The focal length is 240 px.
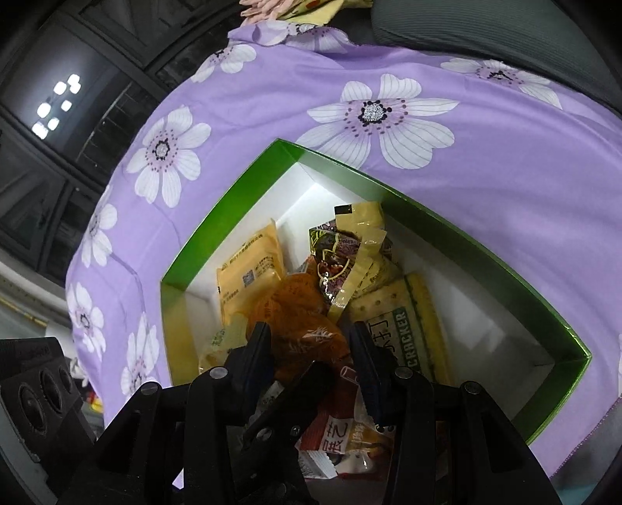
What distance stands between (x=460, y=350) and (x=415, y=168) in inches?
6.76

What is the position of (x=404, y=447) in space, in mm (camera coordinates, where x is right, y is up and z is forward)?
(25, -47, 46)

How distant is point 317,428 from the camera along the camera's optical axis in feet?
0.360

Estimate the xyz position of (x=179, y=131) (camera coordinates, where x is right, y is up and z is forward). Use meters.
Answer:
(-0.299, 0.309, 0.428)

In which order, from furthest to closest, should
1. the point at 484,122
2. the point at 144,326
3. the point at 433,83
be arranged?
the point at 144,326 > the point at 433,83 > the point at 484,122

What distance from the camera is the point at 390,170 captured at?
0.724ft

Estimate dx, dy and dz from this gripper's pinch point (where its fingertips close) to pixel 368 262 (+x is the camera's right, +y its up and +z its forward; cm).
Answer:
(3.2, 3.8, 0.3)

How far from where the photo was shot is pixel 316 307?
0.153 m

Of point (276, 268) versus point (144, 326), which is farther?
point (144, 326)

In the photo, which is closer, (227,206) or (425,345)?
(425,345)

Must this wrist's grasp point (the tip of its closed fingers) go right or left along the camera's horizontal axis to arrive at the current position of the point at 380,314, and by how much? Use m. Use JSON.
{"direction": "right", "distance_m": 0.043}

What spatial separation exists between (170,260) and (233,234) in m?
0.240

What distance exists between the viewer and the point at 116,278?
482mm

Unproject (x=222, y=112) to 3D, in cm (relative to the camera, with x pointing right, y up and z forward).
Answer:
(-18.7, 33.1, 41.5)

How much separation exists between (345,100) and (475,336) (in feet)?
1.287

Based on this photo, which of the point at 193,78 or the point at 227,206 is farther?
the point at 193,78

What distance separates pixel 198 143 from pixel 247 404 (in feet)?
1.737

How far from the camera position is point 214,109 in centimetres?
41.3

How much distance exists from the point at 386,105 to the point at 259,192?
0.214 m

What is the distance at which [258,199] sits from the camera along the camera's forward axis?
0.774 ft

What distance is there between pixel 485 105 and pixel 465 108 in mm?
31

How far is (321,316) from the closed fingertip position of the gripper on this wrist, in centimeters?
1.7

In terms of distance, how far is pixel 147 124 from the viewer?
1.509 ft

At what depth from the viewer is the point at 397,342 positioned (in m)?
0.128

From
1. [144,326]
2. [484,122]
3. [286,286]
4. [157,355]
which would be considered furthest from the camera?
[144,326]

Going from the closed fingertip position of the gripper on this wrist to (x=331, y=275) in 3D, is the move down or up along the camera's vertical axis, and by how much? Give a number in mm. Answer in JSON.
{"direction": "up", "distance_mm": 31}

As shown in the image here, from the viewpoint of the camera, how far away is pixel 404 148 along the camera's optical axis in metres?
0.224
